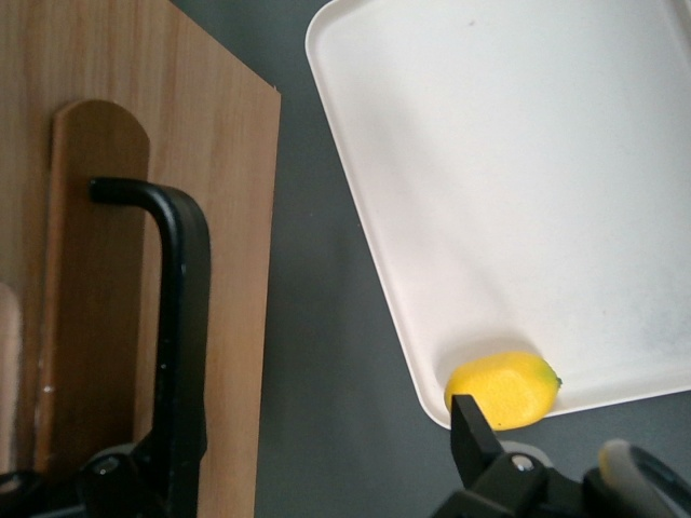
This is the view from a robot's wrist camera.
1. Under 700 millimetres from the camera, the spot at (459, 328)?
Yes.
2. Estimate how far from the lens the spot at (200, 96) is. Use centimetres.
About 17.6 centimetres.
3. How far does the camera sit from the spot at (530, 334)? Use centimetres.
About 32.4 centimetres.
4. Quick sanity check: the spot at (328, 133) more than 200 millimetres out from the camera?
Yes.
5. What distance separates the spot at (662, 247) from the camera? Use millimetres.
About 294 millimetres.
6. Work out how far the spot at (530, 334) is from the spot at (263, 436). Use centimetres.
About 26.8 centimetres.
